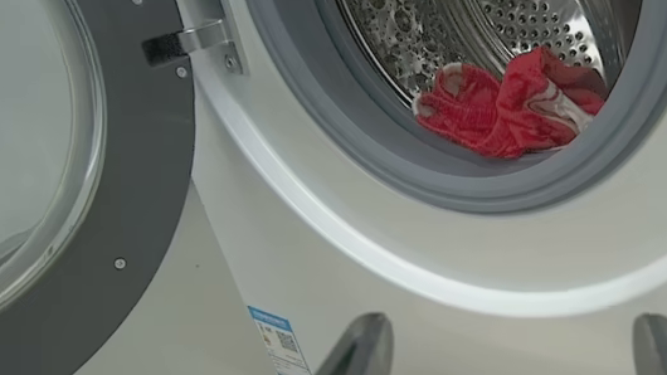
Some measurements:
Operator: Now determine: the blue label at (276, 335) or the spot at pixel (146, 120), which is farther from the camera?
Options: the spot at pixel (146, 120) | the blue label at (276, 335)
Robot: the blue label at (276, 335)
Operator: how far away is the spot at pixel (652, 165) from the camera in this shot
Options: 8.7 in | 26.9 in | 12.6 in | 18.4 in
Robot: 12.6 in
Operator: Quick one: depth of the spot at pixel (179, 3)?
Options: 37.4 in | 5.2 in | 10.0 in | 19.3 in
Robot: 19.3 in
